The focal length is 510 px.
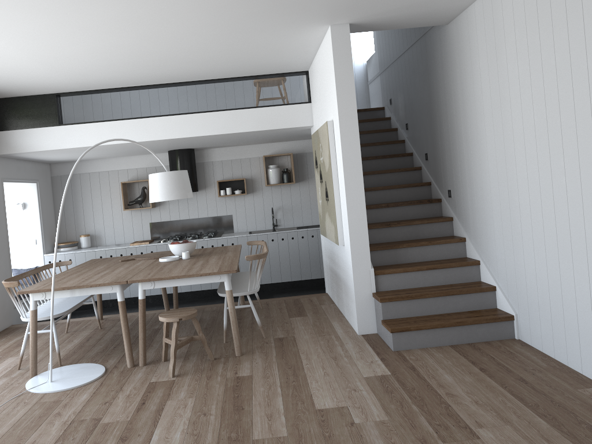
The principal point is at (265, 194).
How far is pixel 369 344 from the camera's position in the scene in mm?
4377

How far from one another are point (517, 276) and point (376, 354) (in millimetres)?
1287

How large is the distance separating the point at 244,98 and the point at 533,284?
396 centimetres

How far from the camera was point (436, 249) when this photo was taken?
4999 millimetres

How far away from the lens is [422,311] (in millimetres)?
4444

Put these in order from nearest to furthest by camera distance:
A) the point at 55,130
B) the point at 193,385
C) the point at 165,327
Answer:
the point at 193,385, the point at 165,327, the point at 55,130

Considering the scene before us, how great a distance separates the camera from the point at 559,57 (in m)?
3.29

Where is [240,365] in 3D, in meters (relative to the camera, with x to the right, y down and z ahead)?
(-0.21, 1.39, 4.18)

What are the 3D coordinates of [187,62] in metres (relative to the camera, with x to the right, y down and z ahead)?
(-0.85, -1.42, 5.49)

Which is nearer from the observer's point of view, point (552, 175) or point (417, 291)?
point (552, 175)

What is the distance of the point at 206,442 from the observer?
293cm

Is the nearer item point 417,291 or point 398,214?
point 417,291

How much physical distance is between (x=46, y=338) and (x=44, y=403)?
2.06 meters

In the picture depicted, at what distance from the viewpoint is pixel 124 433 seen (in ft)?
10.3

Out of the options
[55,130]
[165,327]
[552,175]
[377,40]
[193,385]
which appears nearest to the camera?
[552,175]

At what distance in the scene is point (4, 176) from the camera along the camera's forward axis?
6655mm

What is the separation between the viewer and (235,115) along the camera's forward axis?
6.40 metres

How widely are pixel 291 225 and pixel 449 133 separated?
143 inches

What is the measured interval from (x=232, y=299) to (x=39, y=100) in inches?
149

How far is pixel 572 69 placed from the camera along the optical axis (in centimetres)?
318

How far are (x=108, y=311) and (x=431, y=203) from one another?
4.74m

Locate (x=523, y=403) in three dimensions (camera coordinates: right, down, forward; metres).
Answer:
(1.53, 1.24, 3.04)

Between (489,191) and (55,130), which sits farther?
(55,130)
